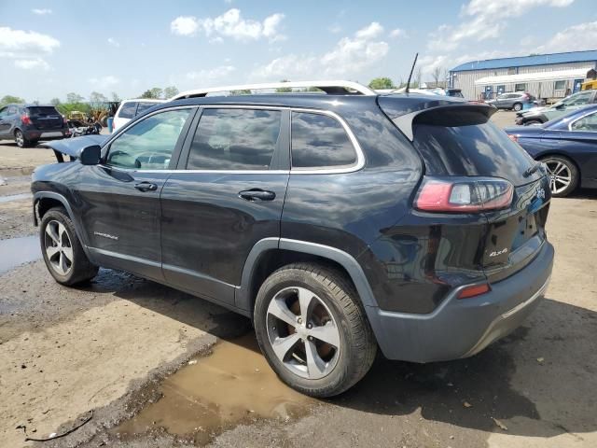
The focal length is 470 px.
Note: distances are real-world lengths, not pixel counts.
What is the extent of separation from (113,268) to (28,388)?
1.29 metres

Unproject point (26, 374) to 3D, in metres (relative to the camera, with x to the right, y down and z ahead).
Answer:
(-1.81, 1.00, 3.16)

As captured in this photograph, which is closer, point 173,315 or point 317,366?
point 317,366

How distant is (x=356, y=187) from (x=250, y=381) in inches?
57.9

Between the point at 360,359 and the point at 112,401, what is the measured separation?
1515 mm

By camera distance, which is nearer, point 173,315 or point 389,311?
point 389,311

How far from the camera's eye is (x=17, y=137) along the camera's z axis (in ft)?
61.3

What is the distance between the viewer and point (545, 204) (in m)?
3.00

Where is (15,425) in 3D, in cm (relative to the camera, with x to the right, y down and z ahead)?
(-159, 113, 266)

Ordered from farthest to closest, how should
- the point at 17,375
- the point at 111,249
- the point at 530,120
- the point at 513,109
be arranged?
the point at 513,109
the point at 530,120
the point at 111,249
the point at 17,375

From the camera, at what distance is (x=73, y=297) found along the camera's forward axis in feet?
14.6

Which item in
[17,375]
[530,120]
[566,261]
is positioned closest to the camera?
[17,375]

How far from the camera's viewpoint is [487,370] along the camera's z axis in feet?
10.2

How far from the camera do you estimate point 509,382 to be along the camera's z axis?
2979 mm

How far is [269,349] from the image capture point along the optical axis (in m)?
2.98

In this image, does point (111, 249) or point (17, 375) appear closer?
point (17, 375)

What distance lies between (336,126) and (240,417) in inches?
69.2

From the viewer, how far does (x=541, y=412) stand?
2693mm

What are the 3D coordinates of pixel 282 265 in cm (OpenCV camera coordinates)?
(-10, 26, 298)

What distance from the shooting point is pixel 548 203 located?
3.09 m

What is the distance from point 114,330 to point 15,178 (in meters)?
9.60

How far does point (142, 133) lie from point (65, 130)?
17.5m

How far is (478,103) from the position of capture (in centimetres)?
298
